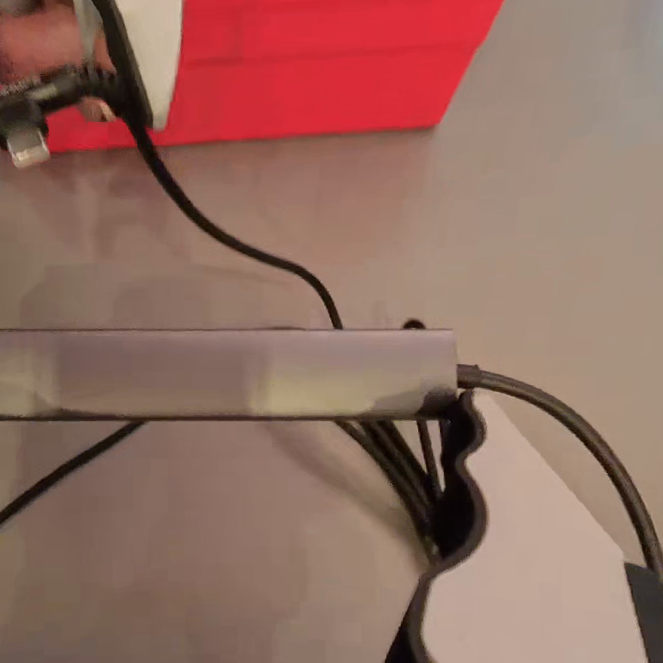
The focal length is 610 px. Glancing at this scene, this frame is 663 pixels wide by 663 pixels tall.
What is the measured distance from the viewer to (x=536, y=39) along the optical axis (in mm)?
519

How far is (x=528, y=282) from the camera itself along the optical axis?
35.6 centimetres

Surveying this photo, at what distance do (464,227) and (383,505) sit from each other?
18.0 cm

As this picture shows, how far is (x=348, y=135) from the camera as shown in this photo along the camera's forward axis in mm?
414

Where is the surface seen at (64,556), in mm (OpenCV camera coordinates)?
(-104, 88, 210)

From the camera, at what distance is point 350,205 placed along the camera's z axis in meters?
0.37

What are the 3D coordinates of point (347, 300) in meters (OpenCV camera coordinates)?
(0.004, -0.012, 0.325)

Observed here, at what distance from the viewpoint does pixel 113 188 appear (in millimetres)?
347

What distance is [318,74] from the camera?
14.58 inches

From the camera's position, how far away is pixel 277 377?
13.8cm

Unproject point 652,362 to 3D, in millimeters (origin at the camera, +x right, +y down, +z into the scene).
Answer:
(145, 20, 335)

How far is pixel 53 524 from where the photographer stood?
0.709 ft

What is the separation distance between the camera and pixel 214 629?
206 mm
